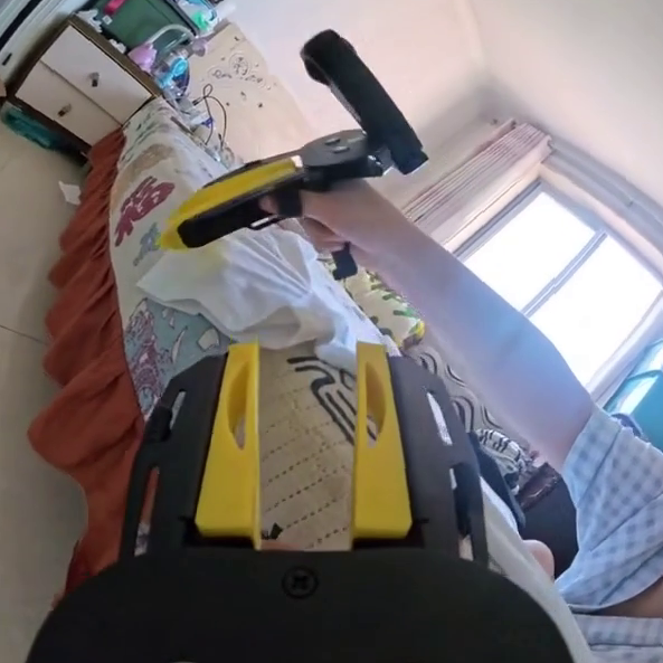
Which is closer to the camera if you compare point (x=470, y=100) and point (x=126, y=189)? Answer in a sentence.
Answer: Checking point (x=470, y=100) against point (x=126, y=189), the one with less depth is point (x=126, y=189).
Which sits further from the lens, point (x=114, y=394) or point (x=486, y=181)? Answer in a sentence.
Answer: Looking at point (x=486, y=181) and point (x=114, y=394), the one further back is point (x=486, y=181).
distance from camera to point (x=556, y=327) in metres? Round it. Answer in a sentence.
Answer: Relative to the camera, point (x=556, y=327) sits at a depth of 2.3 m.
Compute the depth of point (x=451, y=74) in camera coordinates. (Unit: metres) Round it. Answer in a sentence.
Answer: By my estimate, point (x=451, y=74) is 2.3 m from the camera.
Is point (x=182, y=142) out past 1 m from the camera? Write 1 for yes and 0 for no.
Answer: 0
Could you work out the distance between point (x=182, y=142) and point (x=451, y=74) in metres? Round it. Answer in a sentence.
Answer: Measured point to point, point (x=182, y=142) and point (x=451, y=74) are 3.0 m apart.
